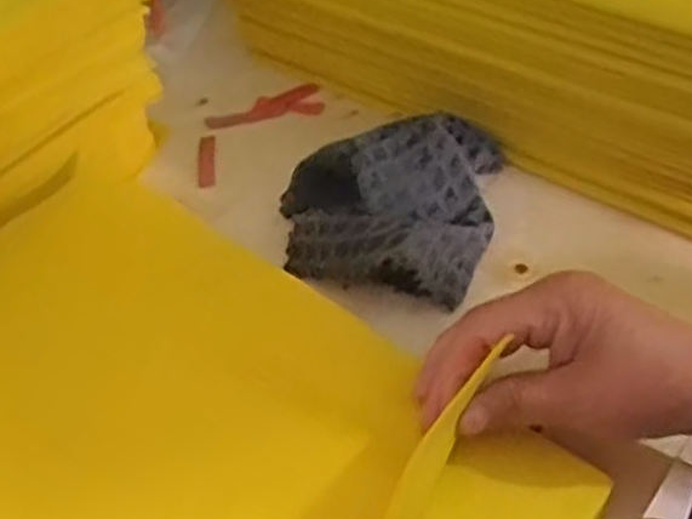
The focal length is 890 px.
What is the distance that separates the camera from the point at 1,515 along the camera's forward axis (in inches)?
14.45

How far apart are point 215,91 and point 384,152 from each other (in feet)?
0.801

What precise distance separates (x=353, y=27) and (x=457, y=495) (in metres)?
0.299

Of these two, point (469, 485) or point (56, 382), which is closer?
point (469, 485)

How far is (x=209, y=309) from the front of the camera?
17.10 inches

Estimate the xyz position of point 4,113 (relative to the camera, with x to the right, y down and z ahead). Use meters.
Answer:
(-0.182, -0.078, 0.475)

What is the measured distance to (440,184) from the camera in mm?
491

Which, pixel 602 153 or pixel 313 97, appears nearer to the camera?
pixel 602 153

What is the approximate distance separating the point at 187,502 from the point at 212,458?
0.022 metres

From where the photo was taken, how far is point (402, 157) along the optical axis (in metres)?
0.497

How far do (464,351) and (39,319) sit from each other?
20.7 cm

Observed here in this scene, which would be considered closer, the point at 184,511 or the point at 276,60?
the point at 184,511

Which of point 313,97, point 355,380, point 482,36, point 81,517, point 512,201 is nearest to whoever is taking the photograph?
point 81,517

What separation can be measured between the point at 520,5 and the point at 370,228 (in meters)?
0.136

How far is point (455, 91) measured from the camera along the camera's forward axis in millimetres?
539

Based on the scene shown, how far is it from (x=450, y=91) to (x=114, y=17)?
0.655 feet

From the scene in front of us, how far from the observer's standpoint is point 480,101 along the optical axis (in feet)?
1.735

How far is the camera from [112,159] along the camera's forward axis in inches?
21.35

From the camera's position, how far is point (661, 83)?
16.99 inches

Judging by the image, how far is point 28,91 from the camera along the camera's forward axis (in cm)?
47.9

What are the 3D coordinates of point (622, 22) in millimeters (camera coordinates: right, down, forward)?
(130, -112, 421)

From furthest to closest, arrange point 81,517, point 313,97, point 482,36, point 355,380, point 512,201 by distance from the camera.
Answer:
1. point 313,97
2. point 512,201
3. point 482,36
4. point 355,380
5. point 81,517

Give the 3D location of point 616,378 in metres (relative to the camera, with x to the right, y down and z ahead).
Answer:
(0.107, 0.047, 0.354)
